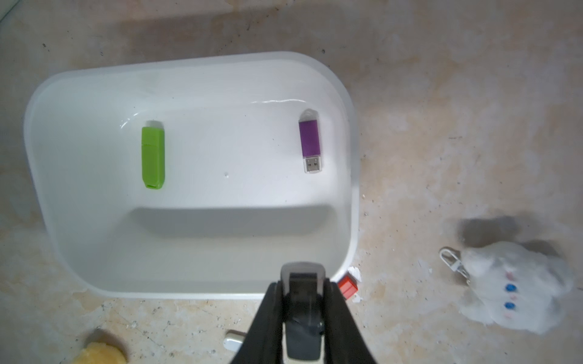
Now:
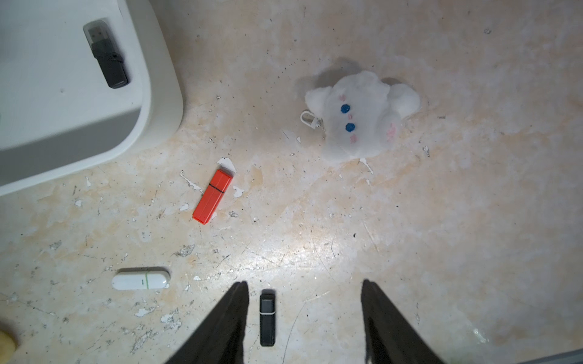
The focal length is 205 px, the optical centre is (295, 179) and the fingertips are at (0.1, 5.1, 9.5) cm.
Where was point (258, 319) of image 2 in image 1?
out of view
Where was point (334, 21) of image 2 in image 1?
[504, 176]
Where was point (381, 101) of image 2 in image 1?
[551, 295]
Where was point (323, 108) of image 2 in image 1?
[483, 275]
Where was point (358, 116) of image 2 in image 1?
[523, 302]
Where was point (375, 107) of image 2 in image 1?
[545, 301]
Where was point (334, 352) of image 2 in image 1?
out of view
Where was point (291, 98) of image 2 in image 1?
[436, 233]
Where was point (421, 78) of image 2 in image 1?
[573, 248]
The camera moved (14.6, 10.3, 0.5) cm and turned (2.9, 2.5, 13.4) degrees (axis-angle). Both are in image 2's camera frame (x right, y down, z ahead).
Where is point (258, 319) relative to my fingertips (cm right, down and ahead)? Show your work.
Match in image 1: out of view, so can't triangulate
Depth ~ 23.6 cm
Right of the camera ~ -4.3 cm
Down from the camera ~ 15.1 cm
Offset = (right, down, depth) - fingertips = (-4.3, 15.1, 23.6) - (0.1, 5.1, 9.5) = (-4.4, 10.0, 14.1) cm
Between the fingers? no
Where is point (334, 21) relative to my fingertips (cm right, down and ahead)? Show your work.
Match in image 1: (504, 176)
Lens distortion: small
Without the rotation = (504, 176) rotated by (-2.9, -2.5, -13.4) degrees = (481, 141)
Parallax in x = 481 - 334 = 147 px
Pixels from centre = 481 - 295 = 186 px
Depth = (focal length * move right - pixels from centre * move ahead) / parallax = (205 * 14.6 - 186 * 0.5) / 147 = (2993 - 93) / 147 = 2900 / 147 = 19.7 cm
Right of the camera ~ 3.7 cm
Down from the camera ~ -14.2 cm
Offset = (right, down, depth) - fingertips = (3.7, -14.2, 19.7) - (0.1, 5.1, 9.5) = (3.6, -19.3, 10.2) cm
Between the fingers? no
